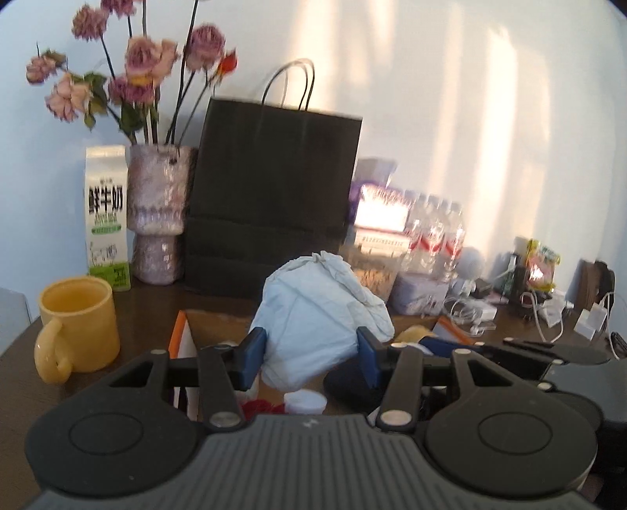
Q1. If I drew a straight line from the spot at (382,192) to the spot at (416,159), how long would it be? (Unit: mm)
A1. They're about 207 mm apart.

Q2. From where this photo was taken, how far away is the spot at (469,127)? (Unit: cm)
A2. The camera is 58.1 cm from the spot at (469,127).

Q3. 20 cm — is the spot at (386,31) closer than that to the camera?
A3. no

